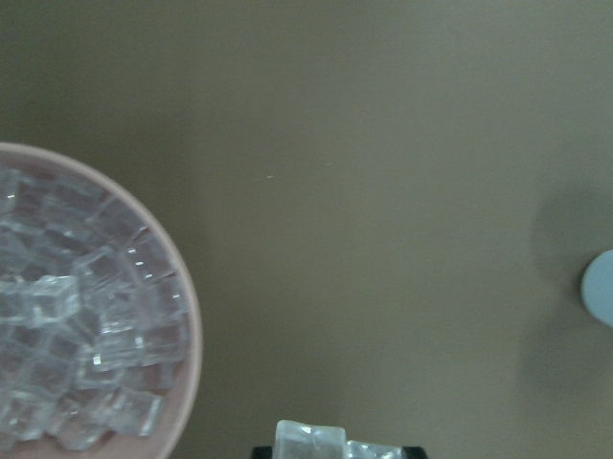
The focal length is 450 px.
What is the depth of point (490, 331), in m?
0.328
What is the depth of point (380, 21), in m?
0.308
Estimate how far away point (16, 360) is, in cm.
25.6
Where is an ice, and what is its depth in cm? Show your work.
Location: (137, 410)
Edges: (113, 407), (157, 418)
Apparent span = √((157 - 113)² + (418 - 407)²) = 45 px
Physical span ≈ 2.8 cm
Distance from the camera = focal length · physical span / apparent span = 450 · 2.8 / 45 = 28.0 cm
